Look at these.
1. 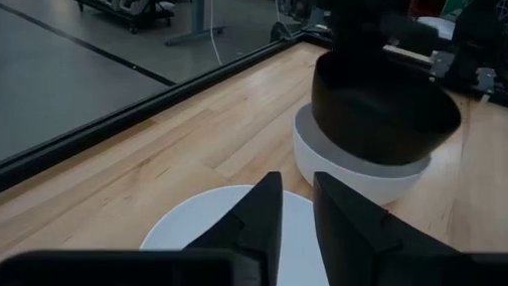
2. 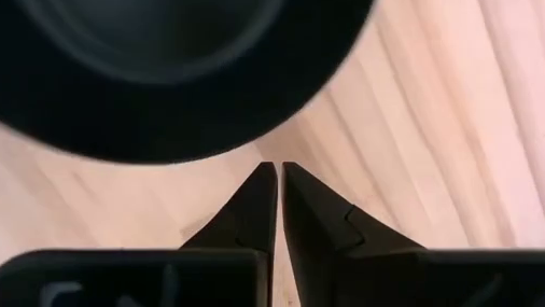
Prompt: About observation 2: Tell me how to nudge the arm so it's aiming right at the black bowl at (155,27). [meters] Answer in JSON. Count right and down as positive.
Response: {"right_m": -0.06, "down_m": -0.04}

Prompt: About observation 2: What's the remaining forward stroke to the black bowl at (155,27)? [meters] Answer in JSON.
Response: {"value_m": 0.08}

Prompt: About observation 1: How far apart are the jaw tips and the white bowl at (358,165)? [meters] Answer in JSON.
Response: {"value_m": 0.23}

